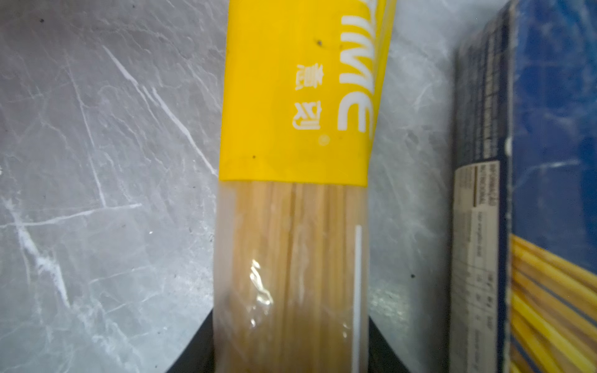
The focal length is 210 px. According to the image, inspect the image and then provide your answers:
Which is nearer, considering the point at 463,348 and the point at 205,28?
the point at 463,348

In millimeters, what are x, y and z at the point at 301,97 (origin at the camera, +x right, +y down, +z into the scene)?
(3, -26, 70)

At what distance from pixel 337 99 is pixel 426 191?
6.9 centimetres

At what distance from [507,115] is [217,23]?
0.464ft

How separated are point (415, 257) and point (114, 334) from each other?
158 millimetres

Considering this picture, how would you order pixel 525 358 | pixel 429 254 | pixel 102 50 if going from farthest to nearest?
1. pixel 102 50
2. pixel 429 254
3. pixel 525 358

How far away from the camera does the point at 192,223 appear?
11.1 cm

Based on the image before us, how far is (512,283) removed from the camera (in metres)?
0.07

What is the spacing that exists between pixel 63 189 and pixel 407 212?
0.612 feet

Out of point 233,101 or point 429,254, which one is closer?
point 233,101

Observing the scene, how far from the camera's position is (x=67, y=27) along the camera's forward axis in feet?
0.41

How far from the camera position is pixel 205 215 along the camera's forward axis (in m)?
0.11

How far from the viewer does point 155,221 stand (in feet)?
0.37

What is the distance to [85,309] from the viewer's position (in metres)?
0.11

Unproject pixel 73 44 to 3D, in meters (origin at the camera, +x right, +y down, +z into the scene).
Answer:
(-0.129, -0.076, 0.124)

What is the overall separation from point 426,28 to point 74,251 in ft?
0.72

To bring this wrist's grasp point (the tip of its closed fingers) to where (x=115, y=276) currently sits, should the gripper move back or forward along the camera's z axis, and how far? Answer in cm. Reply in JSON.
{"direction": "forward", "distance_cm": 1.8}

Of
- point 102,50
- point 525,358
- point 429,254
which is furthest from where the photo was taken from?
point 102,50

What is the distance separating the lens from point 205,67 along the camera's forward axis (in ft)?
0.39

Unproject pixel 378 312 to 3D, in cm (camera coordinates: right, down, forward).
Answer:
(4.2, 5.9, 10.1)

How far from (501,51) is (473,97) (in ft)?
0.05

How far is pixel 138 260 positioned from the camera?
11.2 cm

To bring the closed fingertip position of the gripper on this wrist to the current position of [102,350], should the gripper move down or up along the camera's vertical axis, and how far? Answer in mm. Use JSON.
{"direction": "down", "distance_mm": 33}

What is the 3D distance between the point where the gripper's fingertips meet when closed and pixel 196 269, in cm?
5.1

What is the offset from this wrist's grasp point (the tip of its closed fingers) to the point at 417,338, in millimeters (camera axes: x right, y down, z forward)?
(61, 19, 4)

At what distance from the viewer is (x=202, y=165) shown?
0.11 m

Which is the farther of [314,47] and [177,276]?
[177,276]
